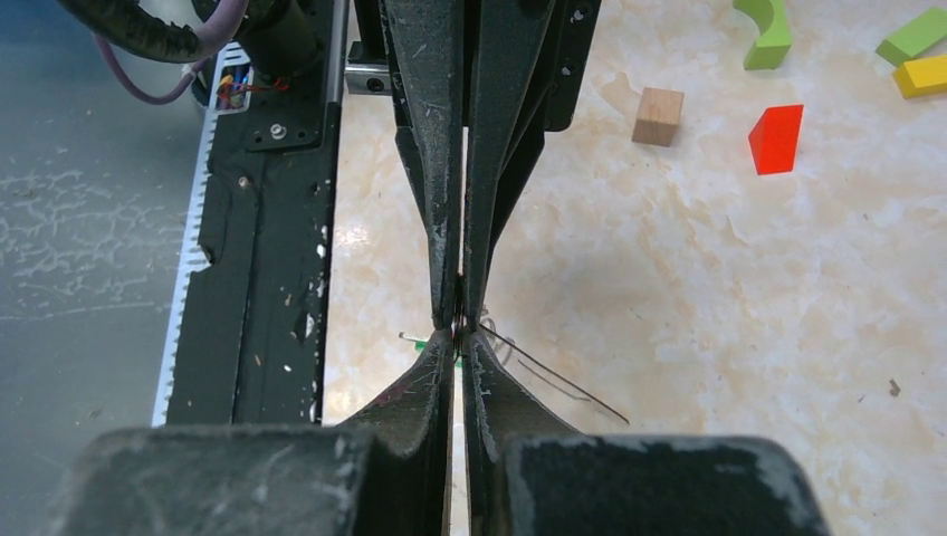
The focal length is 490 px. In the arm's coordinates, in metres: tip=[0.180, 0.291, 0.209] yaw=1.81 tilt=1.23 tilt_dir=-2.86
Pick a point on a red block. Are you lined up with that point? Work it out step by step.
Red block: pixel (774, 136)
Going straight down, the gripper lands at: (460, 337)
Gap right in the image: about 0.205 m
Gap up in the image: about 0.182 m
Image right, in the arm's axes = (cos(yaw), sin(yaw)) = (cos(1.81), sin(1.81)) = (-0.237, 0.972)
Image up, in the arm's axes = (-sin(yaw), cos(yaw)) = (-0.972, -0.237)
Move = gap right * image right + gap up * image up = 0.205 * (-0.237, 0.972) + 0.182 * (-0.972, -0.237) = (-0.225, 0.156) m
New position = tip + move = (0.180, 0.291) + (-0.225, 0.156) = (-0.045, 0.447) m
Distance to move = sqrt((-0.225)^2 + 0.156^2) = 0.274 m
Lined up (within 0.02 m)? 0.274 >= 0.02, so no
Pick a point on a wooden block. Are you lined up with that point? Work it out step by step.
Wooden block: pixel (662, 101)
Going straight down, the gripper lands at: (460, 337)
Gap right in the image: about 0.128 m
Gap up in the image: about 0.213 m
Image right, in the arm's axes = (cos(yaw), sin(yaw)) = (cos(1.81), sin(1.81)) = (-0.237, 0.972)
Image up, in the arm's axes = (-sin(yaw), cos(yaw)) = (-0.972, -0.237)
Move = gap right * image right + gap up * image up = 0.128 * (-0.237, 0.972) + 0.213 * (-0.972, -0.237) = (-0.237, 0.074) m
New position = tip + move = (0.180, 0.291) + (-0.237, 0.074) = (-0.057, 0.365) m
Distance to move = sqrt((-0.237)^2 + 0.074^2) = 0.248 m
Lined up (within 0.02 m)? 0.248 >= 0.02, so no
